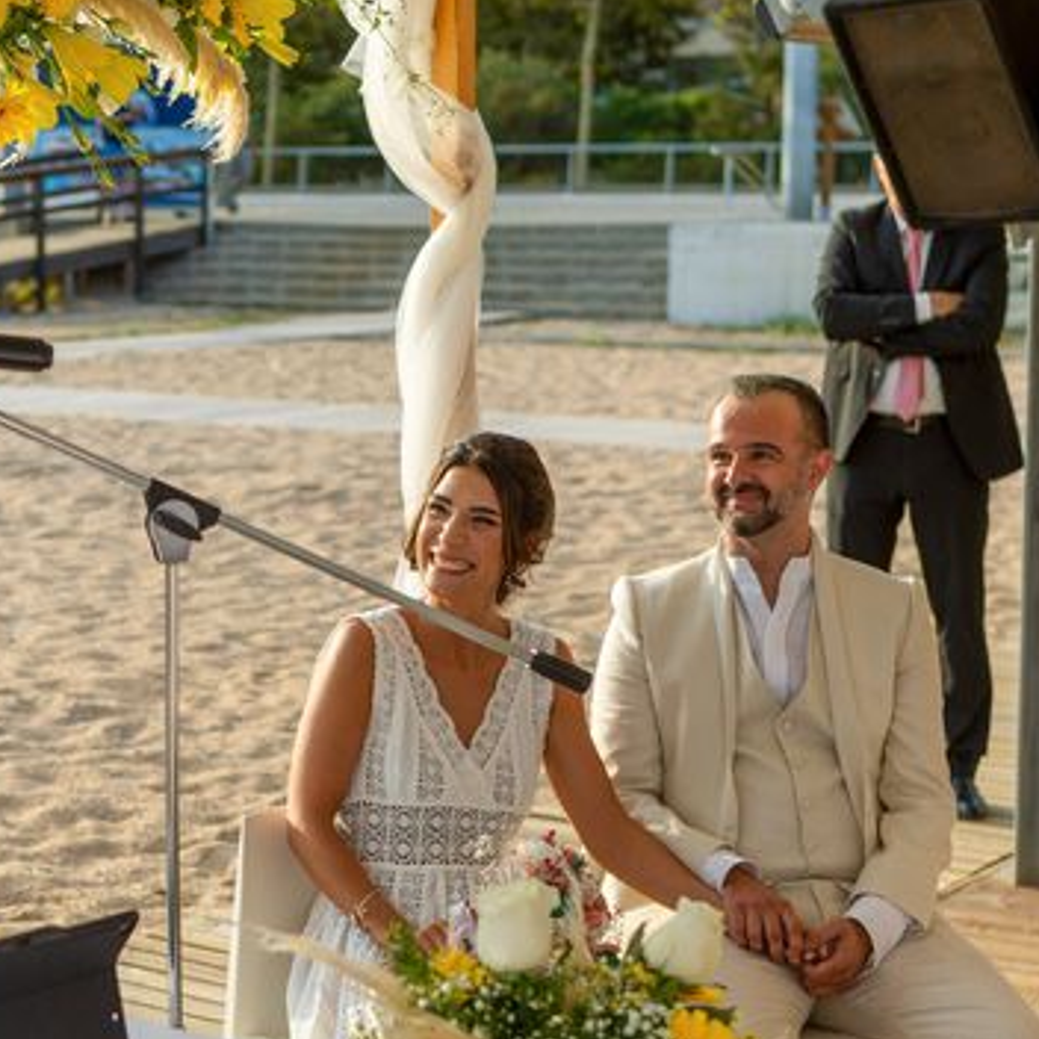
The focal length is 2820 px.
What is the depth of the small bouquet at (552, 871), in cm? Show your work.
Opposite edges: (448, 915), (611, 915)
True size: about 22.4 cm
Apparent size = 611 - 448 = 163 px
Depth = focal length * true size / apparent size = 2820 * 22.4 / 163 = 387.5 cm
